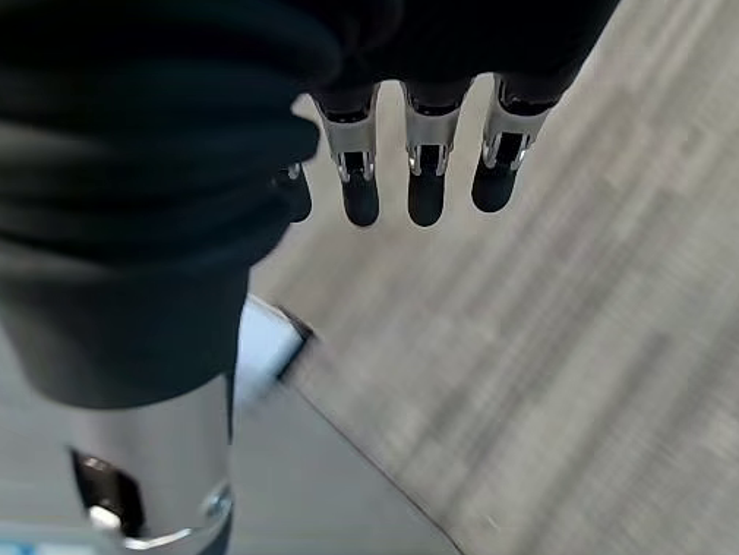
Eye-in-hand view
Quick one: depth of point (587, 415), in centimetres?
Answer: about 60.7 centimetres
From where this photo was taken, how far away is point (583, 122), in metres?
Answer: about 0.851 metres
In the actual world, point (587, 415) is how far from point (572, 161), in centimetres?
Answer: about 44.8 centimetres
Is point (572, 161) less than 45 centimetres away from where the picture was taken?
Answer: no
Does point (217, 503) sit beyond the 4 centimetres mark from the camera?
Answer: yes
